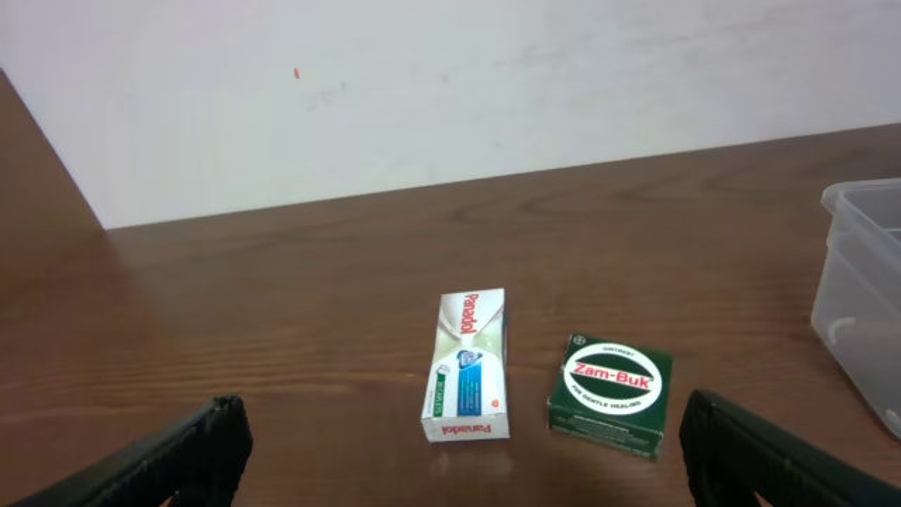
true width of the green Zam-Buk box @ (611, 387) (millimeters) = 61
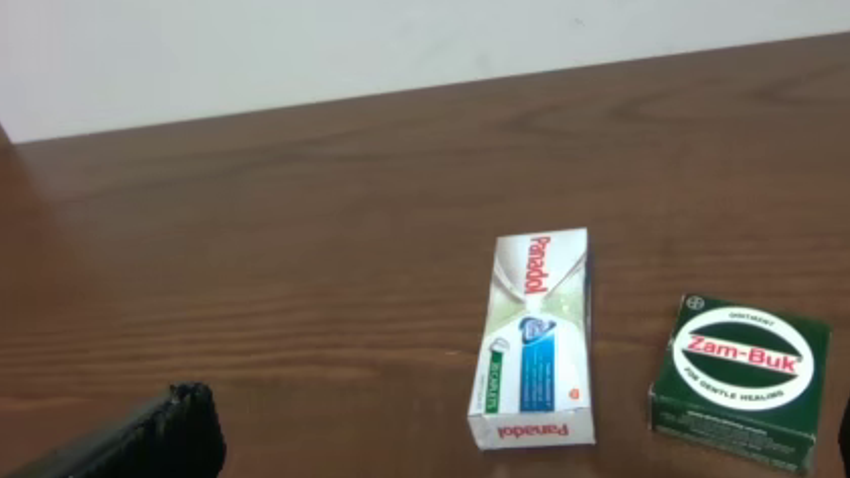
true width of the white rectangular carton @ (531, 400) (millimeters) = 47
